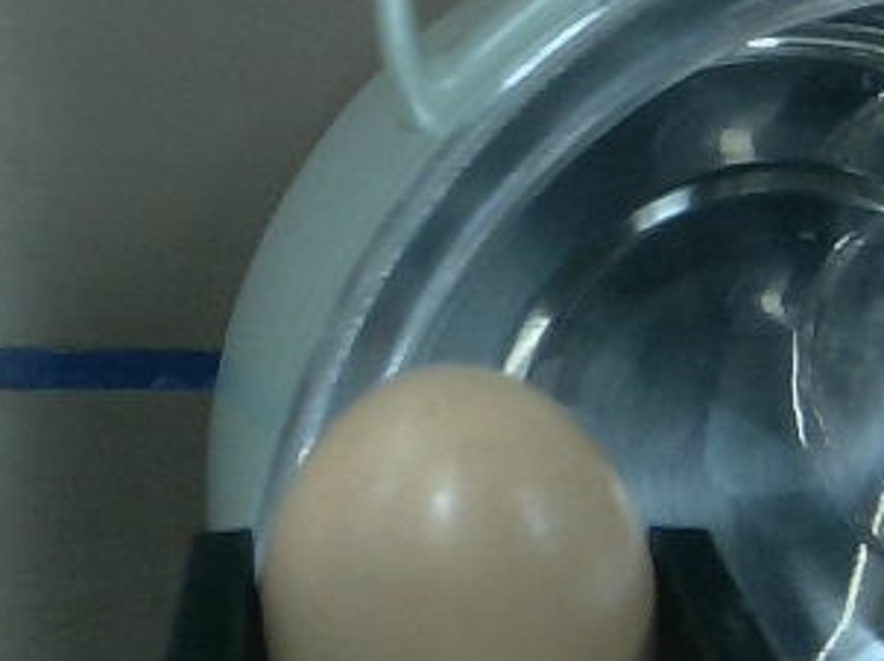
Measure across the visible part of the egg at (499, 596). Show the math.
Actual size ≈ 3.9 cm
Edges: (261, 596), (654, 596)
Apparent size = 654 − 261 = 393 px
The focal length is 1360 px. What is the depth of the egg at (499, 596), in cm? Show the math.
Depth = focal length × actual size ÷ apparent size = 1360 × 3.9 ÷ 393 = 13.5 cm
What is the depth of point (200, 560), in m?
0.148
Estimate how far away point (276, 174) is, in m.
0.332
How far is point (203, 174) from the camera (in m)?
0.330
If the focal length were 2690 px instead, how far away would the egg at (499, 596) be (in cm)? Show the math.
Depth = focal length × actual size ÷ apparent size = 2690 × 3.9 ÷ 393 = 26.7 cm
